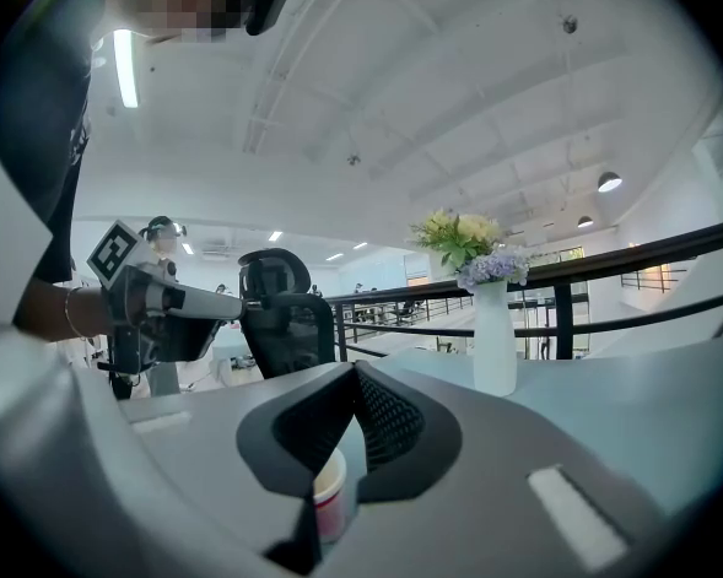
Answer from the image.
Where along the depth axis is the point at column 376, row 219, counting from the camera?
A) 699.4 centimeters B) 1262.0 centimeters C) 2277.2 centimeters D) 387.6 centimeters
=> D
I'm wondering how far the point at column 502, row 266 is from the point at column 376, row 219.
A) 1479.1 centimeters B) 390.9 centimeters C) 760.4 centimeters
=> B
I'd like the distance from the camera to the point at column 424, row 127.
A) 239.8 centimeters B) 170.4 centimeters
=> A
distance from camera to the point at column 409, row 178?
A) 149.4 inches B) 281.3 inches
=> A
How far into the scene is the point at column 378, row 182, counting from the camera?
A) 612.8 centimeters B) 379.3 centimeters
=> B
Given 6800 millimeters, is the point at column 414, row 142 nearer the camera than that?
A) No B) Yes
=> B
